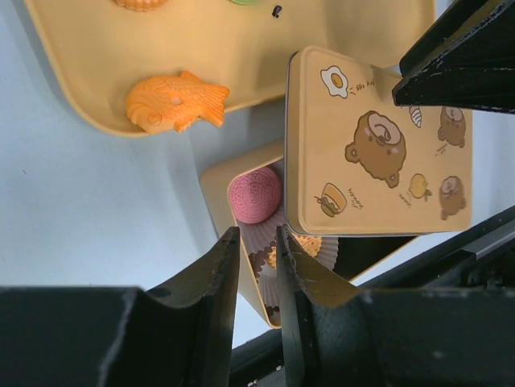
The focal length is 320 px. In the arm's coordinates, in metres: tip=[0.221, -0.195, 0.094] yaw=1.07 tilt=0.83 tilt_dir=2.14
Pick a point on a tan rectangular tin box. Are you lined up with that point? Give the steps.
Tan rectangular tin box: at (215, 194)
Spot straight below the gripper: (219, 212)
Offset right in the picture ≈ 0.001 m
Offset up in the picture ≈ 0.010 m
Picture right, in the arm's axes = (cos(yaw), sin(yaw)) = (cos(1.07), sin(1.07)) = (0.480, 0.877)
Picture up, in the arm's axes = (-sin(yaw), cos(yaw)) = (-0.877, 0.480)
Move = offset right × picture right + offset up × picture up = 0.001 × (0.480, 0.877) + 0.010 × (-0.877, 0.480) = (-0.008, 0.006) m
Target = tip + move = (0.221, -0.195) + (-0.008, 0.006) = (0.213, -0.189) m
Distance to move = √((-0.008)² + 0.006²) = 0.010 m
Lined up (within 0.02 m)? 0.010 < 0.02, so yes
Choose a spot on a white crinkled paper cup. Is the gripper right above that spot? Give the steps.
White crinkled paper cup: at (265, 237)
Spot straight below the gripper: (219, 212)
Offset right in the picture ≈ 0.041 m
Offset up in the picture ≈ -0.027 m
Picture right, in the arm's axes = (cos(yaw), sin(yaw)) = (cos(1.07), sin(1.07)) = (0.480, 0.877)
Picture up, in the arm's axes = (-sin(yaw), cos(yaw)) = (-0.877, 0.480)
Move = offset right × picture right + offset up × picture up = 0.041 × (0.480, 0.877) + (-0.027) × (-0.877, 0.480) = (0.043, 0.023) m
Target = tip + move = (0.221, -0.195) + (0.043, 0.023) = (0.264, -0.172) m
Distance to move = √(0.043² + 0.023²) = 0.049 m
Lined up (within 0.02 m)? 0.049 ≥ 0.02, so no
